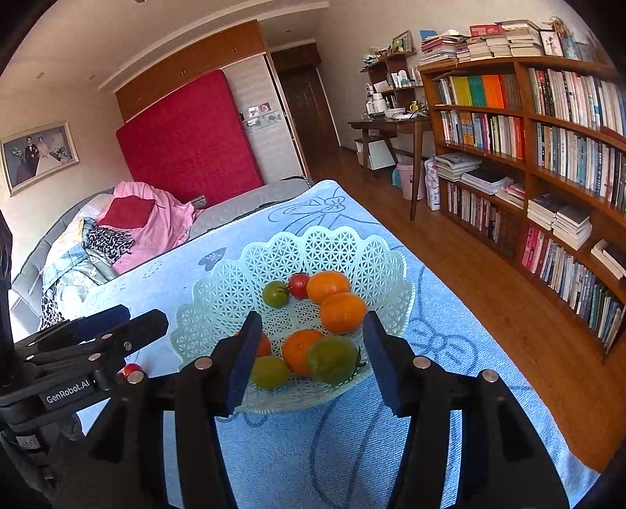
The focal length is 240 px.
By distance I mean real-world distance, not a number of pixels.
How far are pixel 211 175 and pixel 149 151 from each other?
1.045m

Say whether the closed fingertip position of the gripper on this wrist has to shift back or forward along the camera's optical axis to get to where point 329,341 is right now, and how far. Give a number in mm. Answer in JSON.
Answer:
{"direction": "forward", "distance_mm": 21}

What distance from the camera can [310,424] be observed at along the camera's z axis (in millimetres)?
144

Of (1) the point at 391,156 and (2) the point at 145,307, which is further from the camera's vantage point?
(1) the point at 391,156

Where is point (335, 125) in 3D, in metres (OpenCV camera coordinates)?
(0.557, -2.929, 4.769)

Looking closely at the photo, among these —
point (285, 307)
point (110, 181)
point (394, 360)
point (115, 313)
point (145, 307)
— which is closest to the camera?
point (394, 360)

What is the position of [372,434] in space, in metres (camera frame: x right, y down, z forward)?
(0.042, 0.120, 0.126)

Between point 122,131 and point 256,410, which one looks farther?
point 122,131

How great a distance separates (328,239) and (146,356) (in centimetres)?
29.3

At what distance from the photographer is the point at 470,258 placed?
1184 mm

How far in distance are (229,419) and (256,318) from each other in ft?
0.418

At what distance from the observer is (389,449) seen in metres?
0.113

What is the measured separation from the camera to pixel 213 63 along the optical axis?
2.269m

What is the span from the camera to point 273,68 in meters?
2.540

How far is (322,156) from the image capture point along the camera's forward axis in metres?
4.626

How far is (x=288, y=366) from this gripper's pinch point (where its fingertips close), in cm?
6.5

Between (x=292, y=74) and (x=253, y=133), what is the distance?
2632 millimetres

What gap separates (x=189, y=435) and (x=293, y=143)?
3488 millimetres

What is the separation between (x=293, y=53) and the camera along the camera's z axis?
3.465 meters

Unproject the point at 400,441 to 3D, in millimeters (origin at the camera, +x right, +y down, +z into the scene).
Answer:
(60, 122, 116)

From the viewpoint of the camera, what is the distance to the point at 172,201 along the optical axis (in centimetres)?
196.1

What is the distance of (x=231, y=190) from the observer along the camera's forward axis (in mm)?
2894

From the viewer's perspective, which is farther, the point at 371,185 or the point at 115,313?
the point at 371,185

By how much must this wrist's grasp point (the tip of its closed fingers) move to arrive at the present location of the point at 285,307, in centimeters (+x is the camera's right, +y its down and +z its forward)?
(-2.7, 1.9, 12.8)

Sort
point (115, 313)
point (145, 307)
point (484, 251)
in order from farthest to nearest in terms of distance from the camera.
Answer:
point (484, 251) → point (145, 307) → point (115, 313)

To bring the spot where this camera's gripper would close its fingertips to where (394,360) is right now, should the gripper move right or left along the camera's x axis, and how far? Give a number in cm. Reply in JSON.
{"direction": "right", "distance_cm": 3.0}

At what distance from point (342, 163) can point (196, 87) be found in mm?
2549
